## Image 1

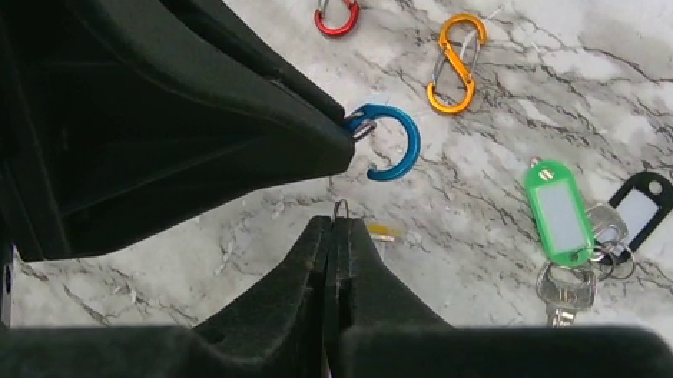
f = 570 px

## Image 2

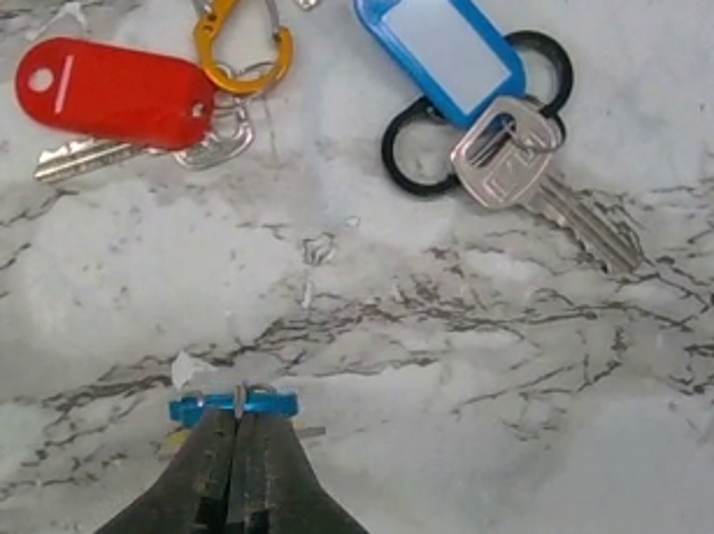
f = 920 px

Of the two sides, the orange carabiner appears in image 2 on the left.
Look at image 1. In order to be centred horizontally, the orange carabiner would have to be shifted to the left.
